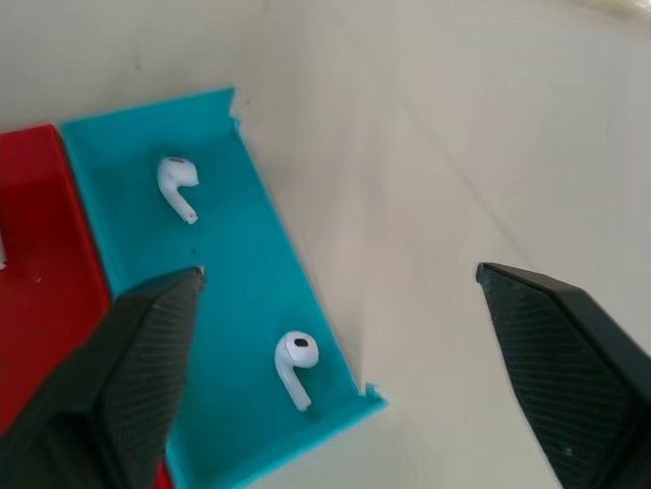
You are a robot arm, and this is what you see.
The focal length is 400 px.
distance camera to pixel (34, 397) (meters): 0.06
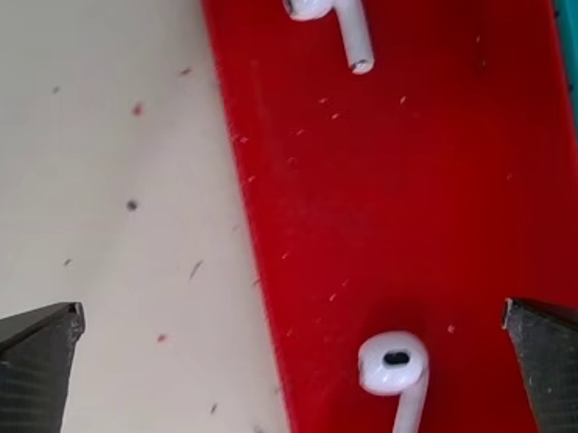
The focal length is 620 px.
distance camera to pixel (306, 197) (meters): 0.20
